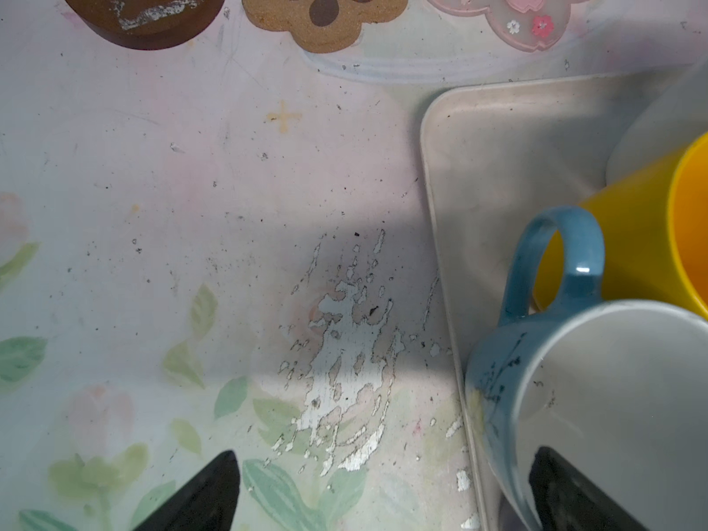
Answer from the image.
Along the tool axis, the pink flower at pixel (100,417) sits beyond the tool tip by 67 millimeters.
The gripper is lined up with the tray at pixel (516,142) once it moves 98 millimeters right and 78 millimeters up.
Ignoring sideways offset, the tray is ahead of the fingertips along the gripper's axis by 172 millimeters.
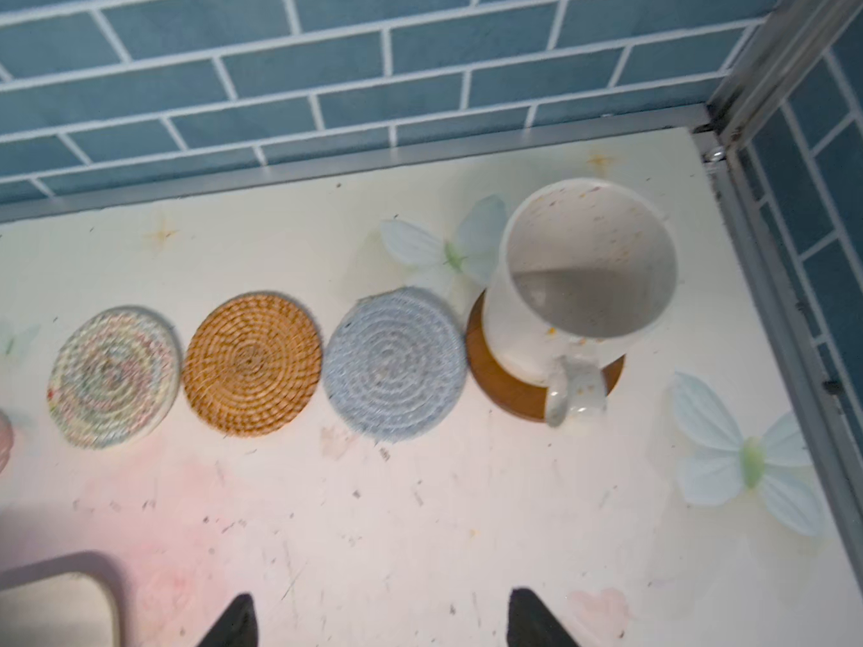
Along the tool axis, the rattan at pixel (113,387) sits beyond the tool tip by 237 millimeters.
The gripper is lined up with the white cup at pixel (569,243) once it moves 127 millimeters right and 28 millimeters up.
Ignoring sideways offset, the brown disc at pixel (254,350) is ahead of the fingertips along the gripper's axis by 246 millimeters.
